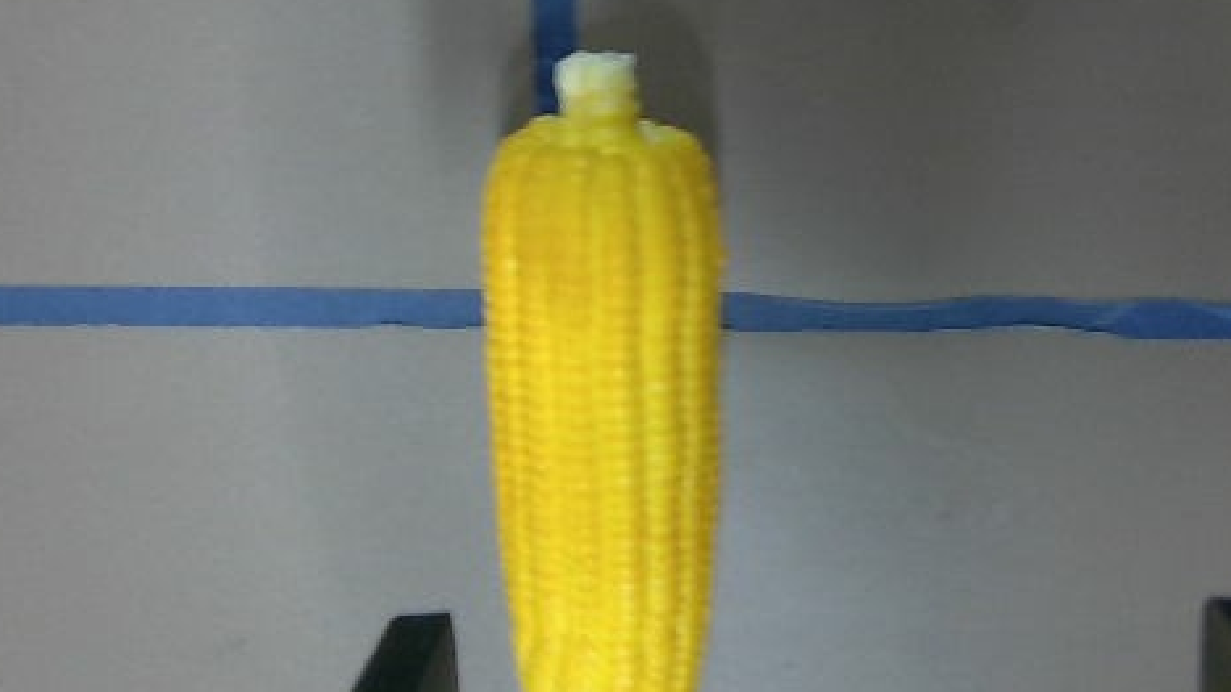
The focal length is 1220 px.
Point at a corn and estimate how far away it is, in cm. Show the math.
Position in the image: (603, 256)
Edge pixels: (493, 438), (719, 438)
Span in the image = 719 - 493 = 226 px
True span ≈ 4.9 cm
Depth = focal length × true span / span in the image = 1220 × 4.9 / 226 = 26.5 cm
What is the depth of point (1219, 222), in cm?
29.6
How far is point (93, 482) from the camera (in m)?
0.297
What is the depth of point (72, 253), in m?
0.283
